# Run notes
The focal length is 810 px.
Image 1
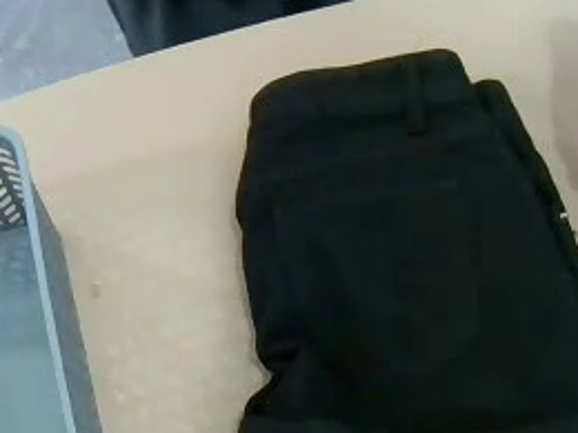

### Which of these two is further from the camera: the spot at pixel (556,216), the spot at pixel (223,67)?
The spot at pixel (223,67) is the more distant one.

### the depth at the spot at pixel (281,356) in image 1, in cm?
Maybe 51 centimeters.

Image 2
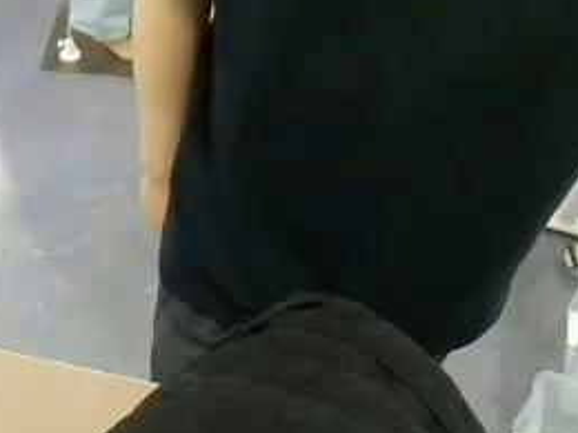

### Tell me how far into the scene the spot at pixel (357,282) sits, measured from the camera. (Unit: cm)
Looks like 68 centimeters.

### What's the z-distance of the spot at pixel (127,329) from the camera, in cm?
Somewhere near 166 centimeters.

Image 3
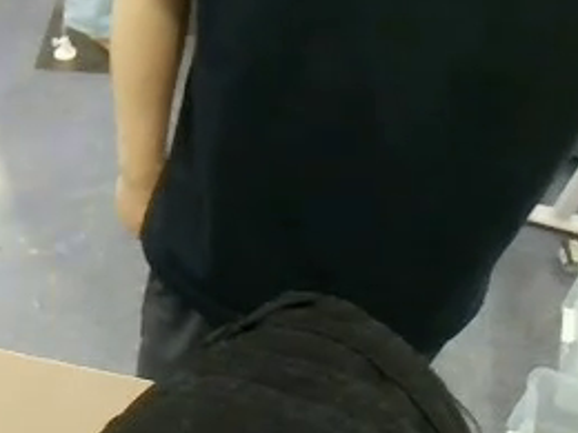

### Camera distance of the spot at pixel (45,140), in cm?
Roughly 199 centimeters.

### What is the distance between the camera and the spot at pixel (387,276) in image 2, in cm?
I'd estimate 67 centimeters.

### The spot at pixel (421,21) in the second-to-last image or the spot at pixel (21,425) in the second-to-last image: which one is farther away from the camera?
It would be the spot at pixel (21,425) in the second-to-last image.

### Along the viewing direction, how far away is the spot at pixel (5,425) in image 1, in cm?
Somewhere near 52 centimeters.

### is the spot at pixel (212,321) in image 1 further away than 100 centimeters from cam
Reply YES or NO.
NO

